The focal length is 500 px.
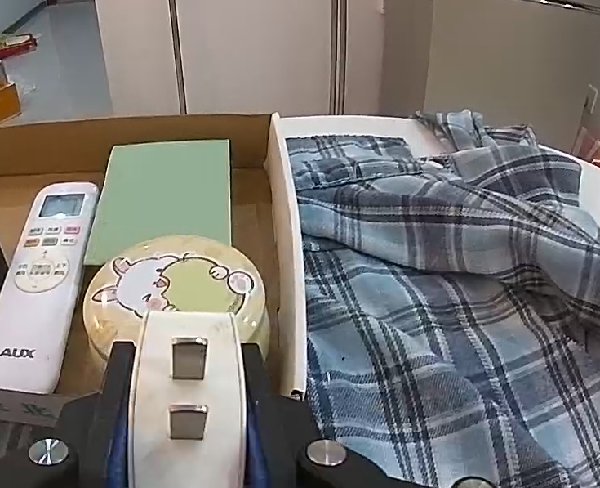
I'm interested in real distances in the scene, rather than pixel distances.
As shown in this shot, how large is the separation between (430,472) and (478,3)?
116.4 centimetres

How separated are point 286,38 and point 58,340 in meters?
1.525

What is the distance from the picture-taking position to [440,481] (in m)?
0.180

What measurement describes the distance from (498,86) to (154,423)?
1.323m

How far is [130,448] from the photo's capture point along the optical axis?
0.087 metres

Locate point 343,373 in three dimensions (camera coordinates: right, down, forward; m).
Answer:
(0.021, 0.057, 0.219)

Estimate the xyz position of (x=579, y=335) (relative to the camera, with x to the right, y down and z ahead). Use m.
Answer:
(0.151, 0.047, 0.234)

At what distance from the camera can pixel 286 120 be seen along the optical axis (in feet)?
1.325

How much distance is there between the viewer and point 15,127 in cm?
27.5

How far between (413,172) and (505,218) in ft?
0.279

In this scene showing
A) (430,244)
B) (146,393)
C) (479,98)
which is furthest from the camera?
(479,98)

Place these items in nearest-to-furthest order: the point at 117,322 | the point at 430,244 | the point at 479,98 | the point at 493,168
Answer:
the point at 117,322, the point at 430,244, the point at 493,168, the point at 479,98

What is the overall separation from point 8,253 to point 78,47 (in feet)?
9.550

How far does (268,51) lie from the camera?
61.65 inches

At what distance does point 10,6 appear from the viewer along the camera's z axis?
293.6 cm

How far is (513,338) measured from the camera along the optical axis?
236 millimetres

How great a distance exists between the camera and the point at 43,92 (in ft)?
7.051

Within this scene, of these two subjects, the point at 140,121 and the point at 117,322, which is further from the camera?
the point at 140,121

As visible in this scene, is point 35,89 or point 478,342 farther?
point 35,89

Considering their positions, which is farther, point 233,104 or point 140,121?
point 233,104

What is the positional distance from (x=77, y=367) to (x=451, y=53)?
3.893 feet

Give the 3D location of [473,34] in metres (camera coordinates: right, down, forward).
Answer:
(0.451, -0.497, 1.115)

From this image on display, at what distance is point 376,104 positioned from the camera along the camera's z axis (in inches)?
67.70
